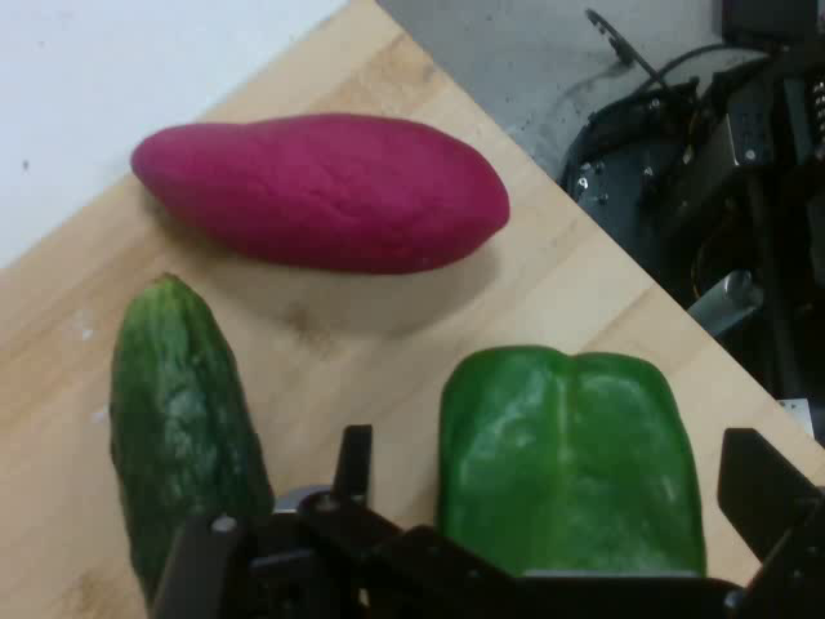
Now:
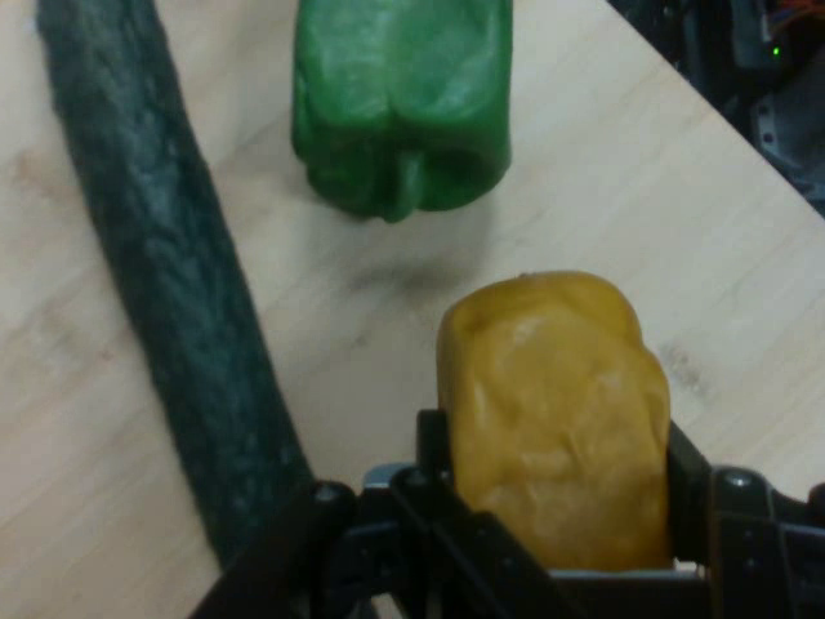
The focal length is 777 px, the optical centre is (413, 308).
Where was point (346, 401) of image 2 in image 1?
out of view
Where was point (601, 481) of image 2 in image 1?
out of view
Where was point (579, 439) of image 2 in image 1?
out of view
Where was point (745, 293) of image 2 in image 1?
out of view
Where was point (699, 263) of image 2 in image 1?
out of view
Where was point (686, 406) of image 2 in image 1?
out of view
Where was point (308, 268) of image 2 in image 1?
out of view
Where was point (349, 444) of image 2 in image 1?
out of view
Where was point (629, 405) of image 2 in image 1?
out of view
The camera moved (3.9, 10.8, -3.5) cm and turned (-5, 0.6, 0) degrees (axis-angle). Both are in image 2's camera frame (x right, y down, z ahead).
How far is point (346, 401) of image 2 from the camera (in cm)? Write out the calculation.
In image 1: out of view, so can't triangulate
Depth ≈ 25.6 cm
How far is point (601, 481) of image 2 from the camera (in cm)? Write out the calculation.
In image 1: out of view, so can't triangulate
Depth ≈ 14.7 cm
